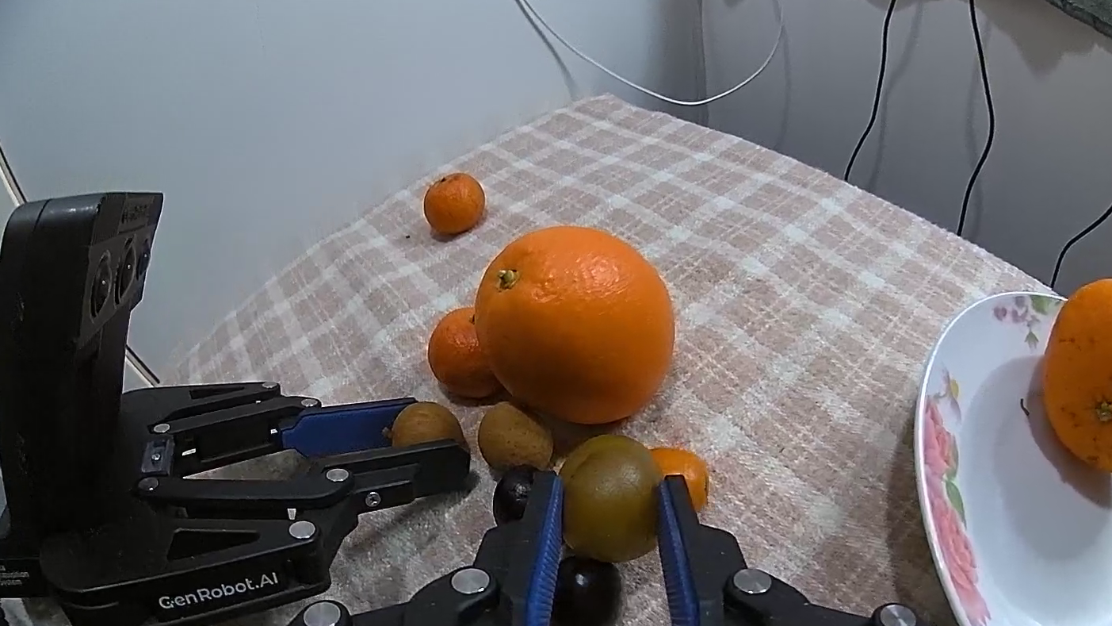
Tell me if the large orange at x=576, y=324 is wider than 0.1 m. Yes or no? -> no
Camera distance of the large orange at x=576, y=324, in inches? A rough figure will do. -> 5 in
